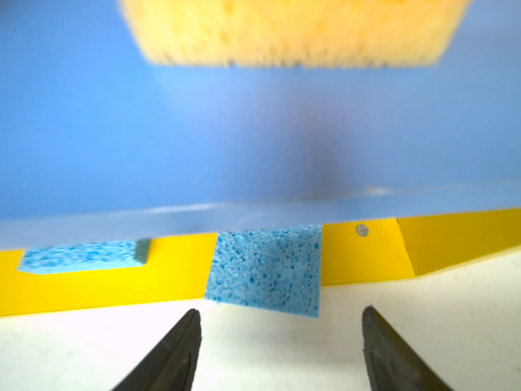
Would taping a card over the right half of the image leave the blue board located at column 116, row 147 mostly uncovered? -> yes
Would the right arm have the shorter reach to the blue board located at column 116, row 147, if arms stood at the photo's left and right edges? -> no
